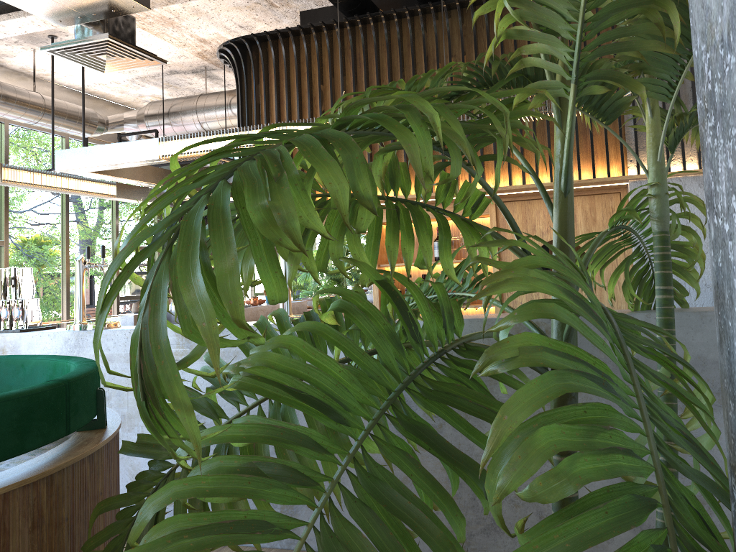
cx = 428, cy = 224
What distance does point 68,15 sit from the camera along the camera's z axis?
440cm

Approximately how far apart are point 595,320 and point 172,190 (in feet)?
2.49

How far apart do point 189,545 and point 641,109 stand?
6.96ft

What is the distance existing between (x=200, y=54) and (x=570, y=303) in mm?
8299

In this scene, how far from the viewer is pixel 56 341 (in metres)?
3.94

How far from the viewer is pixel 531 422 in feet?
2.98

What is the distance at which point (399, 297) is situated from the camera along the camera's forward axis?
62.0 inches

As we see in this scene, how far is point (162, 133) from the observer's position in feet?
28.9

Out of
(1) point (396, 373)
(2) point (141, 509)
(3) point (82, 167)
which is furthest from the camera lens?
(3) point (82, 167)

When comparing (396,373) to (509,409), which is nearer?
(509,409)

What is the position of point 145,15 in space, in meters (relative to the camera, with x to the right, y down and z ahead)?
(-3.13, -2.31, 7.05)

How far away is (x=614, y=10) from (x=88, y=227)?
385 inches

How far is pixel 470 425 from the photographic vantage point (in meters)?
1.42

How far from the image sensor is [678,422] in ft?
3.61

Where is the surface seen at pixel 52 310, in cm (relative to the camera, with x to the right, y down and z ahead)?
(-529, 120, 898)

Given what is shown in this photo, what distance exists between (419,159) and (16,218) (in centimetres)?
930

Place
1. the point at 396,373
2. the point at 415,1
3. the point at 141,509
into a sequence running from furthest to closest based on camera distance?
the point at 415,1
the point at 396,373
the point at 141,509

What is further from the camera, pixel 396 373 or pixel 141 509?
pixel 396 373

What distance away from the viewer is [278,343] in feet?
4.47

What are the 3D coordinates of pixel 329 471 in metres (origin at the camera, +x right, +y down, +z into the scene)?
(-0.26, 0.66, 1.70)

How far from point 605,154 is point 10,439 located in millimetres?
3923

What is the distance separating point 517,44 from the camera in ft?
15.9

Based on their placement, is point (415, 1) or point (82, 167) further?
point (415, 1)
